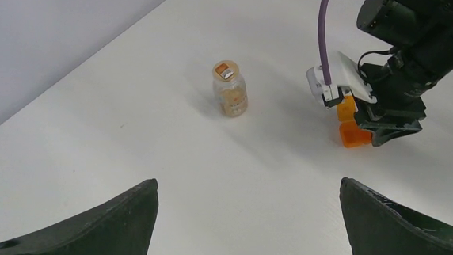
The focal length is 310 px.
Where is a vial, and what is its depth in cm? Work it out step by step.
Location: (230, 89)
Endpoints: (215, 92), (245, 85)
Size in pixels = sqrt((245 - 215)^2 + (92 - 85)^2) = 31 px
Actual size ≈ 4.8 cm
Distance from the camera = focal length * actual size / size in pixels = 310 * 4.8 / 31 = 48.0 cm
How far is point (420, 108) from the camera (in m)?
0.395
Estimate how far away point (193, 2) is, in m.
0.650
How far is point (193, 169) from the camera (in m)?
0.495
